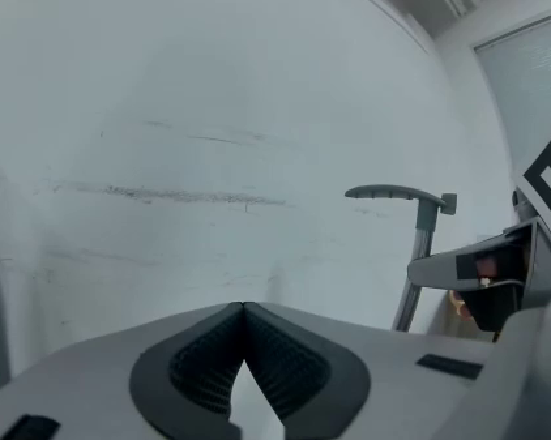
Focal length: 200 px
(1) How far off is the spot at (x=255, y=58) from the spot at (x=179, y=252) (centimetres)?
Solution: It's about 37.8 centimetres.
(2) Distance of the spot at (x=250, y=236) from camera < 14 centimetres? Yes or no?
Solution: no
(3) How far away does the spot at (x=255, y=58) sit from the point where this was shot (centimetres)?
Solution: It's roughly 30.8 centimetres from the lens.
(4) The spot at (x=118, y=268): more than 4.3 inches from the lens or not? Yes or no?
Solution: yes
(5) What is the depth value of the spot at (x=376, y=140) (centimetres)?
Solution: It's about 47.0 centimetres away.
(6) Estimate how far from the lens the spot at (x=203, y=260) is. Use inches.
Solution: It's 10.7 inches away.
